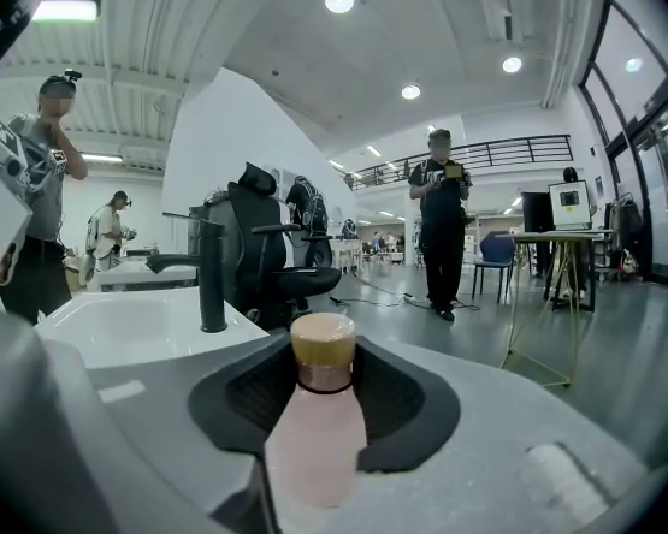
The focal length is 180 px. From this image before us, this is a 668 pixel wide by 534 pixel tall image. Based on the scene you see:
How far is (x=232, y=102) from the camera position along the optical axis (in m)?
1.768

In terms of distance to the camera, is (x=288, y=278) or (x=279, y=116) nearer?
(x=288, y=278)

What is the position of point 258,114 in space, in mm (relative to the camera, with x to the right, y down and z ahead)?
(-1210, -2430, 2184)

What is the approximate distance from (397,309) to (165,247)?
7.039ft

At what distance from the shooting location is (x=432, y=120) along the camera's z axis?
4.514m

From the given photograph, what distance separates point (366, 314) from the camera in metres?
1.656

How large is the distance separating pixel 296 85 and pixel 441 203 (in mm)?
5798

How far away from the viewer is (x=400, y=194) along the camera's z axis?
5181 millimetres

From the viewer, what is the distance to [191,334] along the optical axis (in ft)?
0.793

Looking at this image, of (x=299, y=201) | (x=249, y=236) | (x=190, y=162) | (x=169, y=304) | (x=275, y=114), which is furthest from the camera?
(x=275, y=114)

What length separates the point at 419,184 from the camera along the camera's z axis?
1421mm

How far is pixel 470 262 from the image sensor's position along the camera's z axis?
192.69 inches

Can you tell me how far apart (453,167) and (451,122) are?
19.585 ft

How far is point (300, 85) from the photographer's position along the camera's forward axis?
3.812m

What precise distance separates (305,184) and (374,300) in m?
1.582

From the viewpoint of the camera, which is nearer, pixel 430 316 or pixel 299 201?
pixel 430 316

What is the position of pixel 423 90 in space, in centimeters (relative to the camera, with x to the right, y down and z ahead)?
(266.7, -497.0, 353.0)

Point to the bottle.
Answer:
(319,420)
